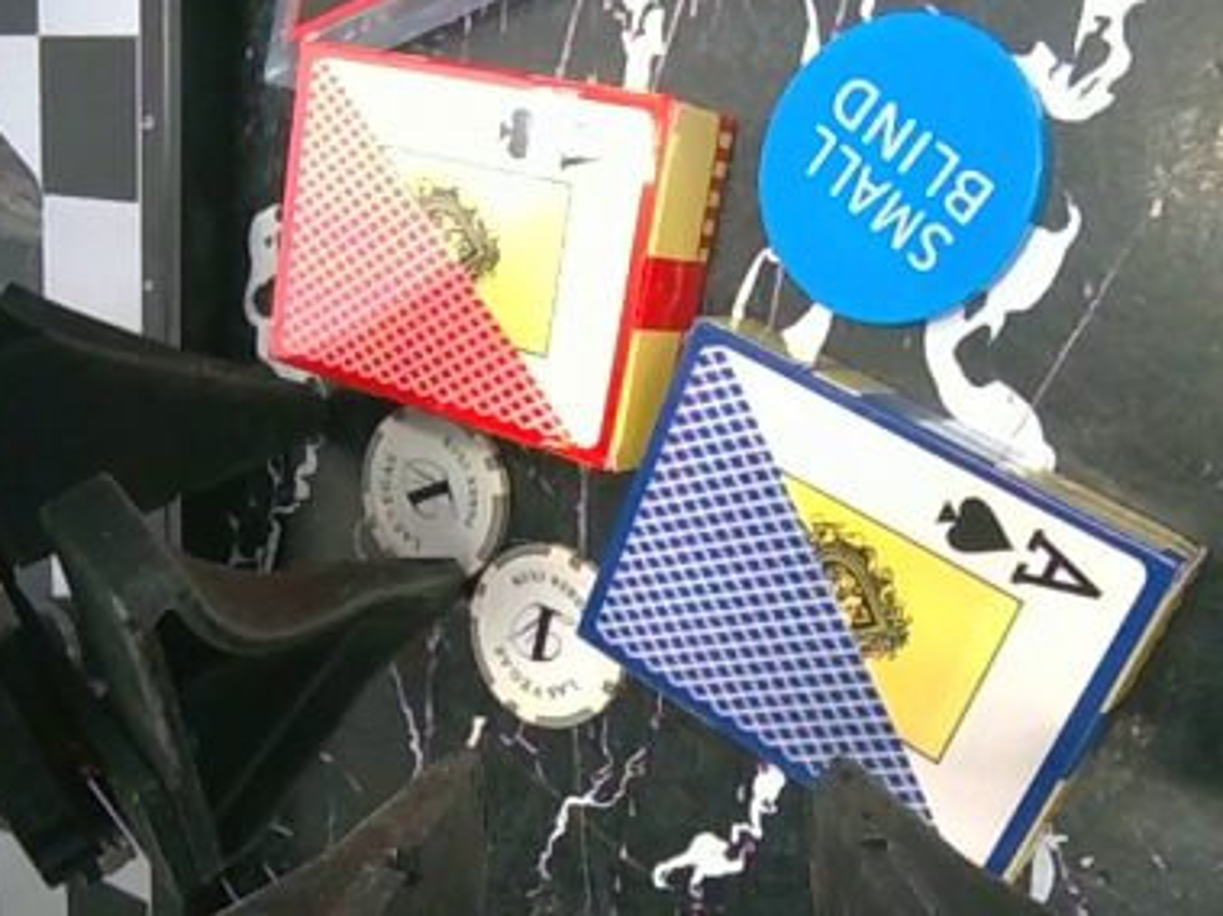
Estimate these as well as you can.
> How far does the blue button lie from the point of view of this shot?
20.9 cm
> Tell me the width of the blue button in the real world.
4.9 cm
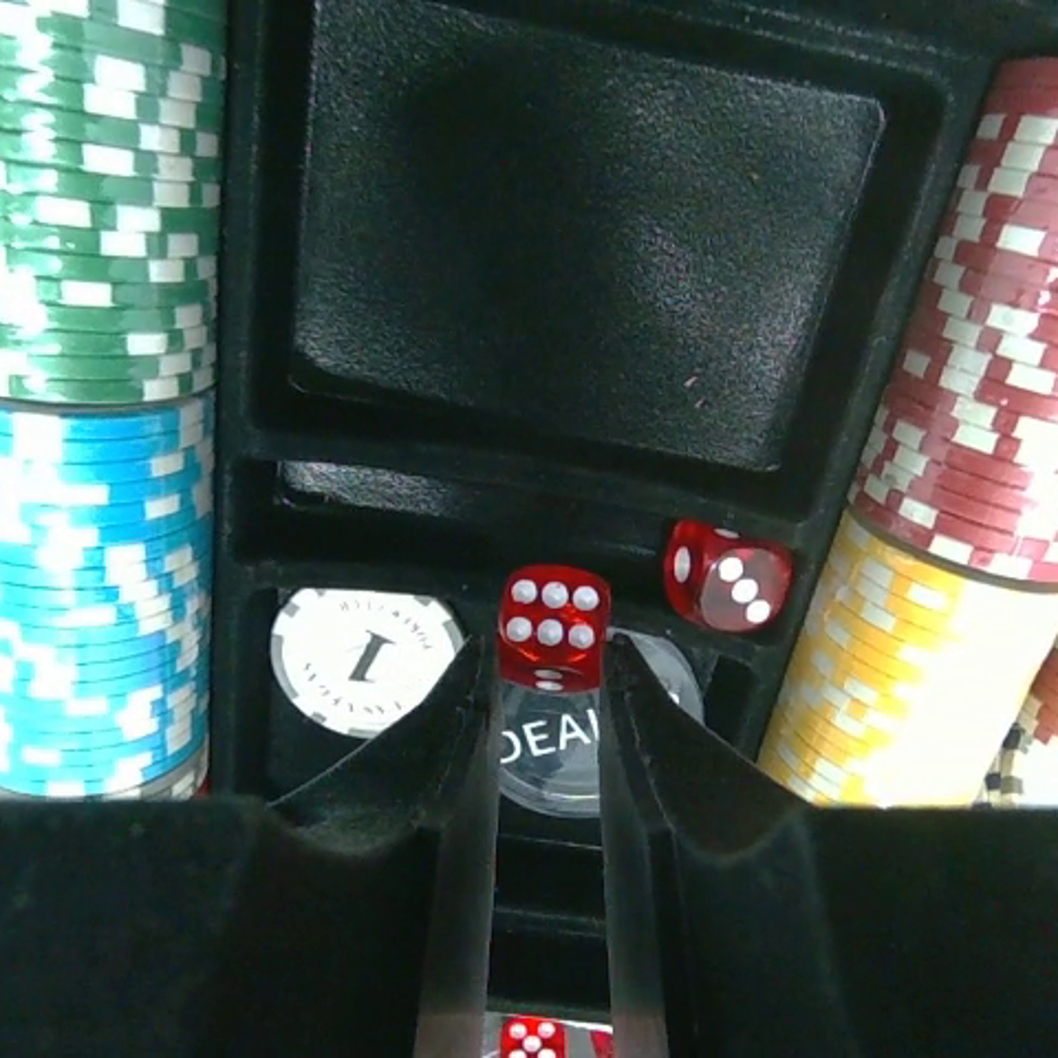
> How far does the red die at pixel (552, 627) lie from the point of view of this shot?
13.7 cm
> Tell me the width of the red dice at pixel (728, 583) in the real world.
2.2 cm
